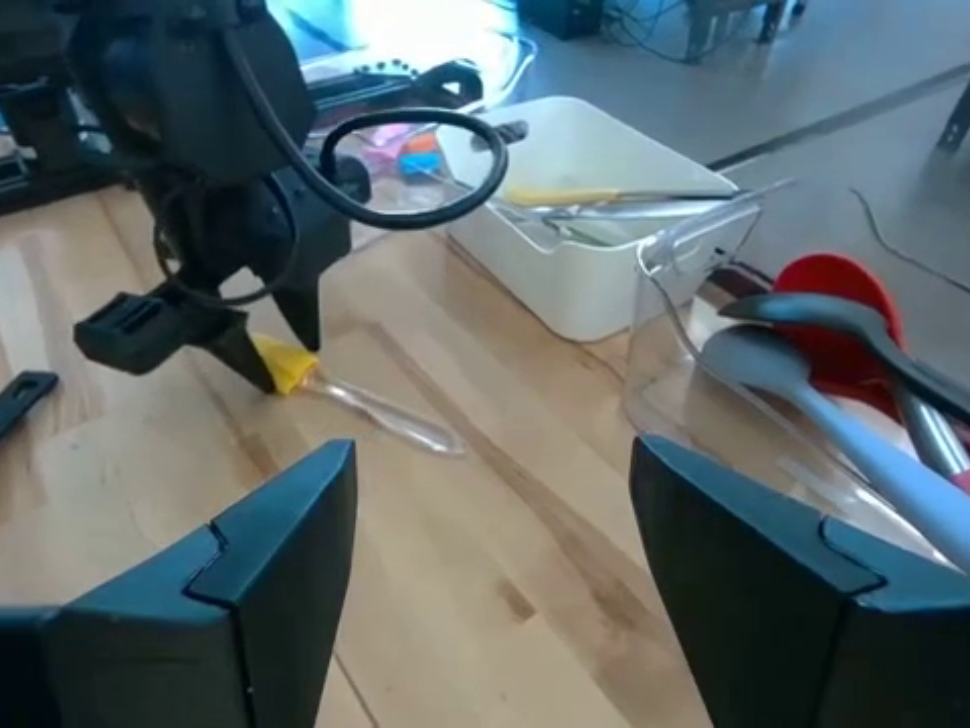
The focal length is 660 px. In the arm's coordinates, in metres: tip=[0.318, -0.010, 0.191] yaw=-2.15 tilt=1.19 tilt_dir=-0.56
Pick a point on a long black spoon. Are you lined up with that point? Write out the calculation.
Long black spoon: pixel (809, 310)
Going straight down, the gripper lands: below the image
Error right in the image ≈ 0.177 m
Error up in the image ≈ 0.205 m
Image right, in the arm's axes = (cos(yaw), sin(yaw)) = (cos(-2.15), sin(-2.15)) = (-0.547, -0.837)
Image up, in the arm's axes = (-sin(yaw), cos(yaw)) = (0.837, -0.547)
Move = error right * image right + error up * image up = 0.177 * (-0.547, -0.837) + 0.205 * (0.837, -0.547) = (0.075, -0.260) m
Target = tip + move = (0.318, -0.010) + (0.075, -0.260) = (0.393, -0.270) m
Distance to move = sqrt(0.075^2 + (-0.260)^2) = 0.271 m
Lined up (within 0.02 m)? 0.271 >= 0.02, so no
